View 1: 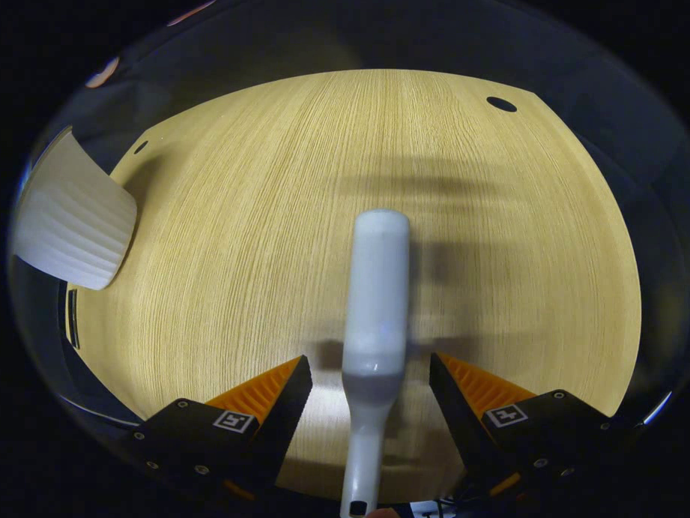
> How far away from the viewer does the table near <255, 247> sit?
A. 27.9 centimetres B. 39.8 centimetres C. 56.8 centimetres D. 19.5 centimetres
D
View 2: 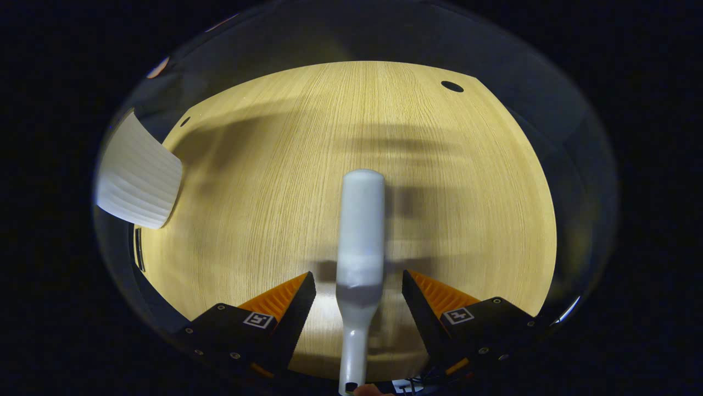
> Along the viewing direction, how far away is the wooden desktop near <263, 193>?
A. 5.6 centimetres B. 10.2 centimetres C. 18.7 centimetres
C
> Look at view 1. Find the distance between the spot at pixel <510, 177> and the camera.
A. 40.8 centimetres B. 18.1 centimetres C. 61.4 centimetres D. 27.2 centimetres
B
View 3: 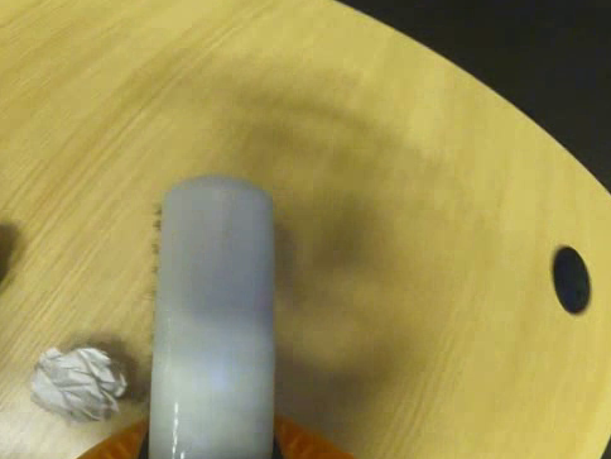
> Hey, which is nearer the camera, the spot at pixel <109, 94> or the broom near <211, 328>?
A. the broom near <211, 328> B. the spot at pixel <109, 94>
A
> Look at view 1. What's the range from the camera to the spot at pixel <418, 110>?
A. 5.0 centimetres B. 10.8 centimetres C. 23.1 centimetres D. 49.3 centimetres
C
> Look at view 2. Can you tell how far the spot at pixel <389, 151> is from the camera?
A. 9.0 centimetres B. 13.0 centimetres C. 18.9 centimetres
C
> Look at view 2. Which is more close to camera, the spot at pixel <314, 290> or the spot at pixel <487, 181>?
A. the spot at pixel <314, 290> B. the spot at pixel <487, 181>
A
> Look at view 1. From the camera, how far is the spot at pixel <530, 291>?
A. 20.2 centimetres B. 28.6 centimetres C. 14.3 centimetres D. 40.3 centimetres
C
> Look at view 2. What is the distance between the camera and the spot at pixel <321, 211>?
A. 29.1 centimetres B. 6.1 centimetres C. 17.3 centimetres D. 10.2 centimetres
C
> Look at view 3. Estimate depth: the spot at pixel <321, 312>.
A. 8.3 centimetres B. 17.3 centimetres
B
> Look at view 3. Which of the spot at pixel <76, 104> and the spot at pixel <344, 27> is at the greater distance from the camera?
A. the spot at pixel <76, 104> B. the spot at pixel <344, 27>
B
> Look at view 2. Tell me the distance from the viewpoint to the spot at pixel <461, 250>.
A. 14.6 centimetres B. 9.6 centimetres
A
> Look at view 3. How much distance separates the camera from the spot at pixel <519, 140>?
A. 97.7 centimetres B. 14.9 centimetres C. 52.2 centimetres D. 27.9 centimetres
D
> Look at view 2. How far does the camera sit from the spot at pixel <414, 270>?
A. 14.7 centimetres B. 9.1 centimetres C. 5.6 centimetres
A
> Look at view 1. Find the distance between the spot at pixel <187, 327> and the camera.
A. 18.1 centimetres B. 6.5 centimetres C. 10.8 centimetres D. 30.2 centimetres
A
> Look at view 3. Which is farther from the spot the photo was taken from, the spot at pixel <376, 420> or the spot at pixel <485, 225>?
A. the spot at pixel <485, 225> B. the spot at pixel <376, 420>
A
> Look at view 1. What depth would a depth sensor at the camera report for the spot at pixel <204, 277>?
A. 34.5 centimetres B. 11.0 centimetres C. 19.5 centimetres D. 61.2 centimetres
C
